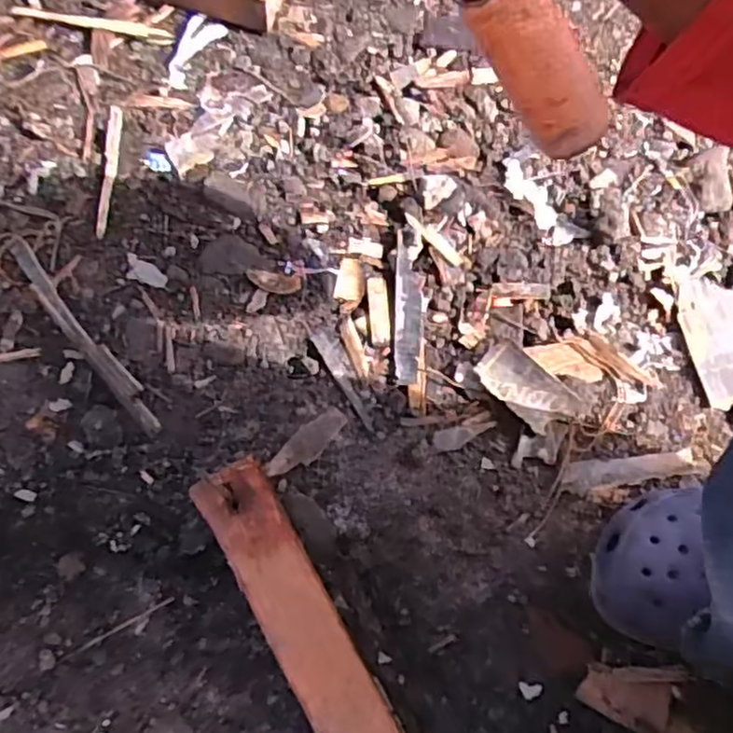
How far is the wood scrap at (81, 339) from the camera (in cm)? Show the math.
Edge pixels: (11, 245), (160, 431)
Physical size: about 16.8 cm
Size in pixels = sqrt((160 - 11)^2 + (431 - 245)^2) = 238 px
Focal length: about 680 px
Depth = focal length * physical size / size in pixels = 680 * 16.8 / 238 = 48.0 cm
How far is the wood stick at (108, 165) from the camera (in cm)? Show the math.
Edge pixels: (116, 105), (102, 238)
Physical size: about 10.7 cm
Size in pixels = sqrt((116 - 102)^2 + (238 - 105)^2) = 134 px
Depth = focal length * physical size / size in pixels = 680 * 10.7 / 134 = 54.3 cm
